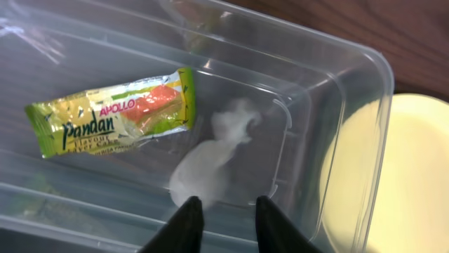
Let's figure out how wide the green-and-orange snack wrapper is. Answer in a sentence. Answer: I'd say 5.4 cm.
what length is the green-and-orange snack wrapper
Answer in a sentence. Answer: I'd say 13.3 cm.
